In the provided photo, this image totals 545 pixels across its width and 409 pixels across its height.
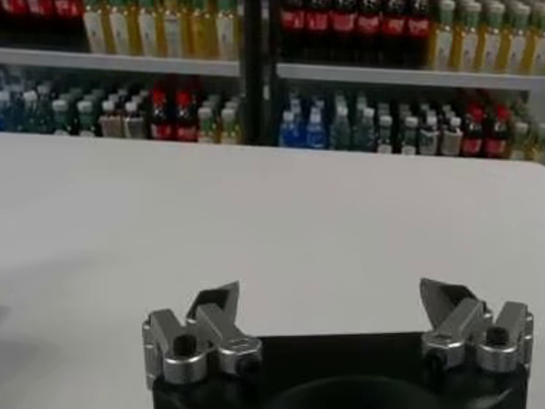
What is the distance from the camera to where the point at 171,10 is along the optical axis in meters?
1.378

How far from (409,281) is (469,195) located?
7.77 inches

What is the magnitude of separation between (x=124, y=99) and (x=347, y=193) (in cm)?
119.6

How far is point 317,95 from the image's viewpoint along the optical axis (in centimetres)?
163.2

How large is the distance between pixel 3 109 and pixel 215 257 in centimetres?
134.3

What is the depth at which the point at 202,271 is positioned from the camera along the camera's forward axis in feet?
1.406

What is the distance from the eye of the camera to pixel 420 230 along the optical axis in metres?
0.484

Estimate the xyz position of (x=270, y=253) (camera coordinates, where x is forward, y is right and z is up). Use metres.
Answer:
(0.451, -0.001, -0.046)

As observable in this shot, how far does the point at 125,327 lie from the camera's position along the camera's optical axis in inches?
14.58

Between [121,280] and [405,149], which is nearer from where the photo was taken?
[121,280]

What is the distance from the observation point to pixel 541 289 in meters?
0.396

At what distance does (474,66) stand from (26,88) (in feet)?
4.494

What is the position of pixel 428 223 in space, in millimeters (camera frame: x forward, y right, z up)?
(495, 168, -20)

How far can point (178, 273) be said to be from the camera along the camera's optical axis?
16.82 inches

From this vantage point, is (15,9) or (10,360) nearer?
(10,360)

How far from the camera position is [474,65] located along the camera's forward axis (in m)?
1.347

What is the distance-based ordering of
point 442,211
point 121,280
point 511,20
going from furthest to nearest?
point 511,20, point 442,211, point 121,280

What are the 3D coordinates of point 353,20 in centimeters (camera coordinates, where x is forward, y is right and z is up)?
(133.6, 23.1, 51.7)

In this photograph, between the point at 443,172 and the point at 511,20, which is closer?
the point at 443,172

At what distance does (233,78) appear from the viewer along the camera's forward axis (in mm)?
1622

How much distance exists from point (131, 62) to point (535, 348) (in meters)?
1.336

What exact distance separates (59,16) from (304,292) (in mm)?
1320

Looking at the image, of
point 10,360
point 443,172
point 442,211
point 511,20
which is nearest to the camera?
point 10,360
